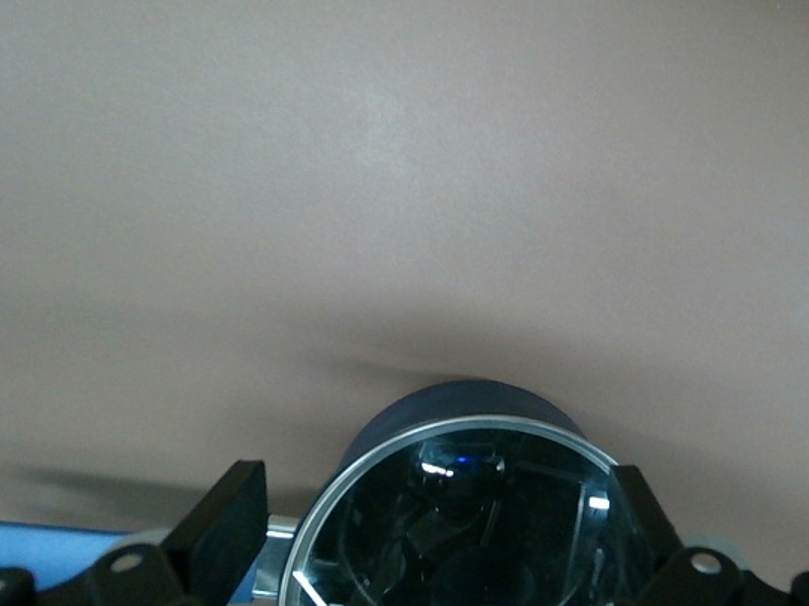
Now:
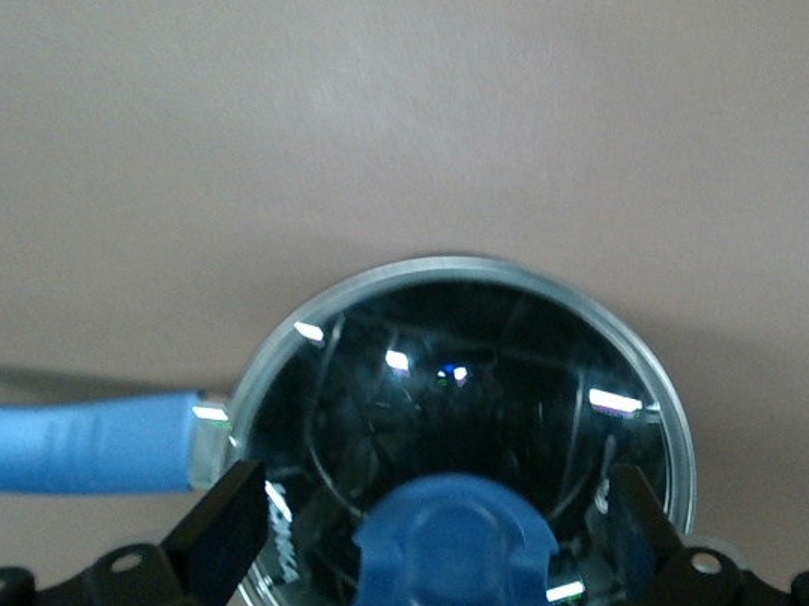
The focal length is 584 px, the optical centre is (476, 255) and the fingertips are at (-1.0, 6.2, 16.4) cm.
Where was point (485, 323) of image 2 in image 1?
[500, 441]
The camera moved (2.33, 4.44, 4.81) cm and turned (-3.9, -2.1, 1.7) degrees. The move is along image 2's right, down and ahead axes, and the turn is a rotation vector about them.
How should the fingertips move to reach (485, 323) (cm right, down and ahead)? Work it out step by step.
Same point in image 1: (500, 441)
Lens distortion: small
With the camera's turn undone = (500, 441) rotated by (3.9, 2.1, -1.7) degrees = (526, 397)
Disparity in y = 397 − 323 = 74 px
Pixels from centre = 397 − 255 = 142 px
Depth = (focal length × move down − pixels from centre × move ahead) ÷ disparity = (584 × 4.44 − 142 × 4.81) ÷ 74 = (2592.96 − 683.02) ÷ 74 = 1909.94 ÷ 74 = 25.8 cm
Right of the camera = (x − centre x) × depth ÷ focal length = (485 − 476) × 25.8 ÷ 584 = 0.4 cm
Down from the camera = (y − centre y) × depth ÷ focal length = (323 − 255) × 25.8 ÷ 584 = 3.0 cm
From the fingertips = (right, down, depth) − fingertips = (0.4, 3.0, 25.8) − (-1.0, 6.2, 16.4) = (1.4, -3.2, 9.4) cm
Would the fingertips close on that exact spot? no
